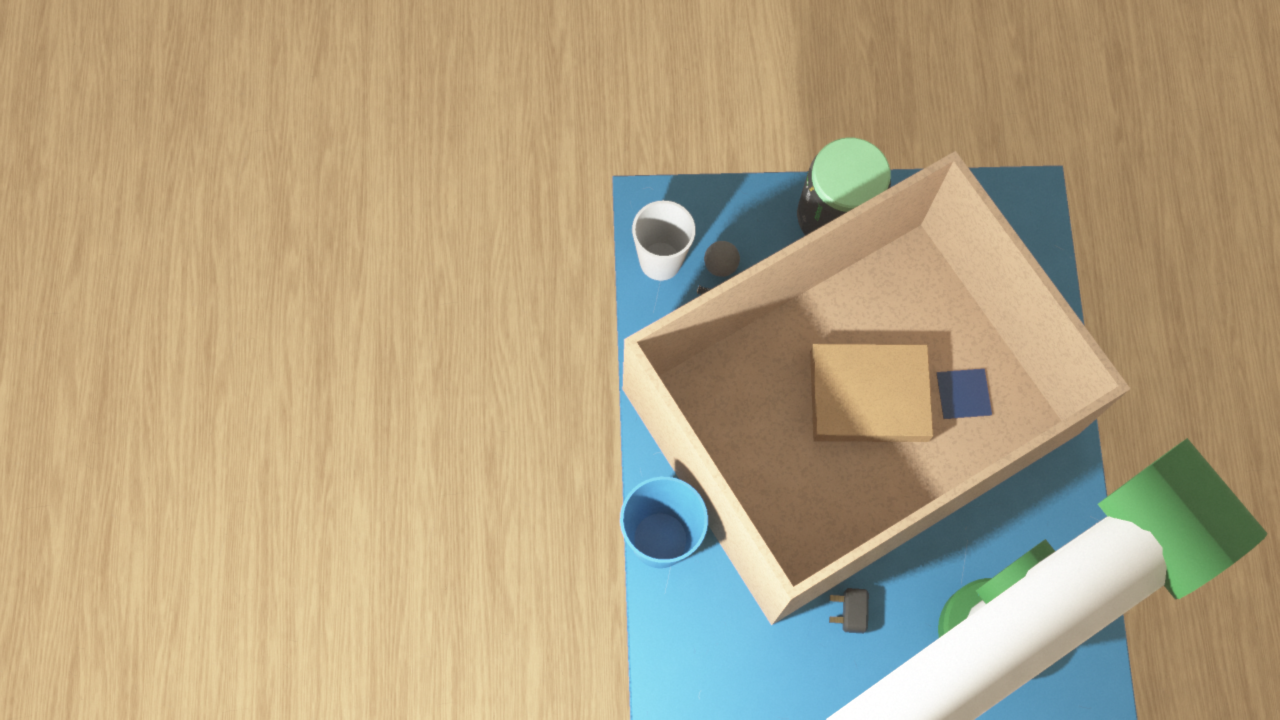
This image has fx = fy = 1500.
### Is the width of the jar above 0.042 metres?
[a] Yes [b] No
a

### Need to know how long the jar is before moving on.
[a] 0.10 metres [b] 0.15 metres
a

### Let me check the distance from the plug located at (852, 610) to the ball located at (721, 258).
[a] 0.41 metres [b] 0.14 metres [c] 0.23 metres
a

